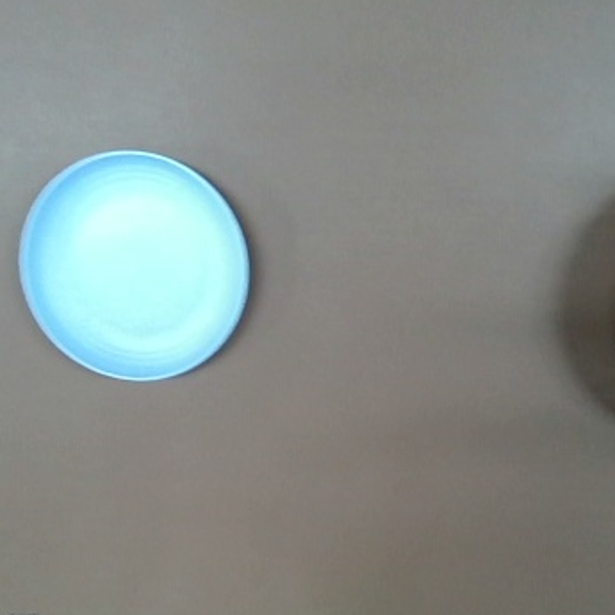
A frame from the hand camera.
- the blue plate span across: 20 centimetres
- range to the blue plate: 62 centimetres
